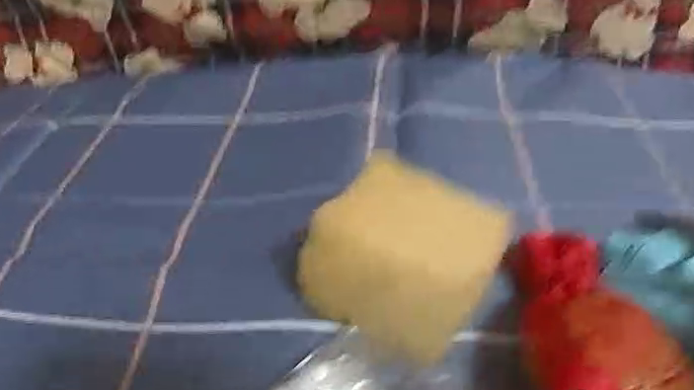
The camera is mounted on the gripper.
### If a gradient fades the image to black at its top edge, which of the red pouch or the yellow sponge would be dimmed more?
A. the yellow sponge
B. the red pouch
A. the yellow sponge

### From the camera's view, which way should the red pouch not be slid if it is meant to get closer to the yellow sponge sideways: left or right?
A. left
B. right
B. right

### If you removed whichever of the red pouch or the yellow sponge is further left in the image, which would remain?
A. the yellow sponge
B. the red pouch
B. the red pouch

